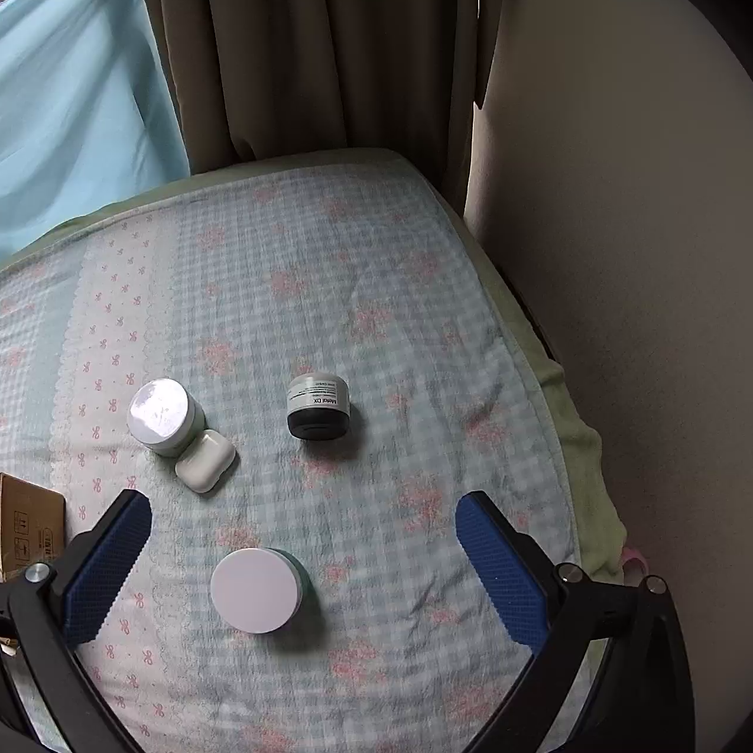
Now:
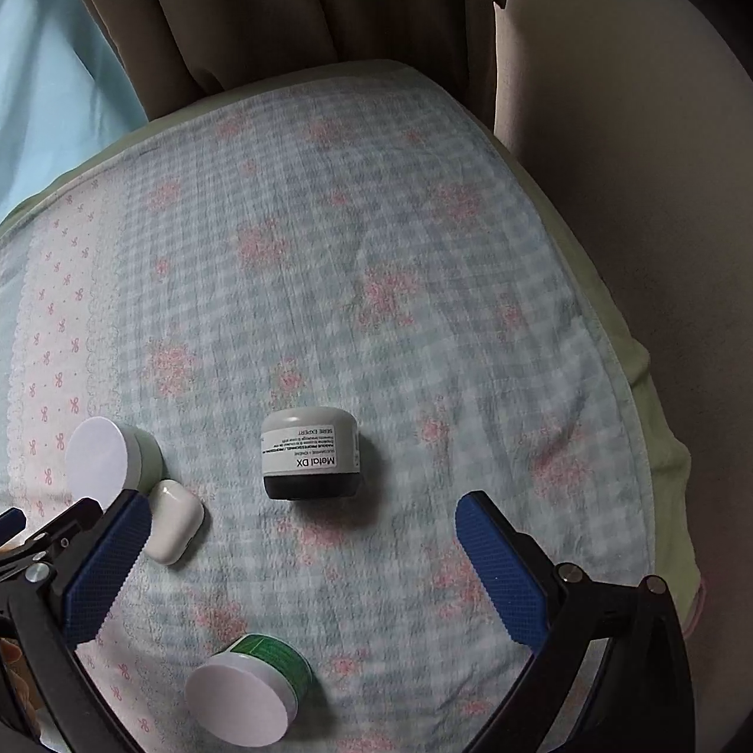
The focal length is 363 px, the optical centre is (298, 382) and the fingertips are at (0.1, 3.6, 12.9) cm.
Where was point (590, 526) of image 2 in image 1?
[511, 470]
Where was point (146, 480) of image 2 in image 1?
[193, 431]
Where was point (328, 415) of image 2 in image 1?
[332, 377]
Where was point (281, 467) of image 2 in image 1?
[302, 404]
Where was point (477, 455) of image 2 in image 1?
[425, 416]
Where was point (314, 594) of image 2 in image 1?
[314, 510]
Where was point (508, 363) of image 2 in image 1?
[447, 363]
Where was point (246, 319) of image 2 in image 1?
[276, 328]
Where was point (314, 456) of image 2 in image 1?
[324, 397]
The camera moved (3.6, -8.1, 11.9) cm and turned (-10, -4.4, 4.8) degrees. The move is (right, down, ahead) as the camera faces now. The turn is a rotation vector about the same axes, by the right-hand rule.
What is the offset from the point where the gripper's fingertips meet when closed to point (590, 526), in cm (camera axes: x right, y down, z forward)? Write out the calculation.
In image 1: (511, 470)
Lens distortion: too large to triangulate
Depth: about 17.1 cm
Right of the camera: about 19.8 cm
Down from the camera: about 9.8 cm
From the fingertips = (right, down, depth) - fingertips = (19.8, 9.8, 17.1) - (0.1, 3.6, 12.9) = (19.7, 6.2, 4.2) cm
Between the fingers? no
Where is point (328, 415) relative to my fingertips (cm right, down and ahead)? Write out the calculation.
In image 1: (332, 377)
Lens distortion: small
With the camera's turn undone = (332, 377) rotated by (10, 4.4, -4.8) degrees = (358, 308)
Shift in y = 308 - 415 = -107 px
Pixels from centre = 308 - 382 = -74 px
Depth = (focal length * move down - pixels from centre * move ahead) / shift = (363 * (-8.1) - (-74) * 11.9) / (-107) = (-2940.3 - (-880.6)) / (-107) = -2059.7 / (-107) = 19.2 cm
Right of the camera = (x - centre x) * depth / focal length = (328 - 298) * 19.2 / 363 = 1.6 cm
Down from the camera = (y - centre y) * depth / focal length = (415 - 382) * 19.2 / 363 = 1.7 cm
From the fingertips = (right, down, depth) - fingertips = (1.6, 1.7, 19.2) - (0.1, 3.6, 12.9) = (1.5, -1.9, 6.3) cm
Between the fingers? no
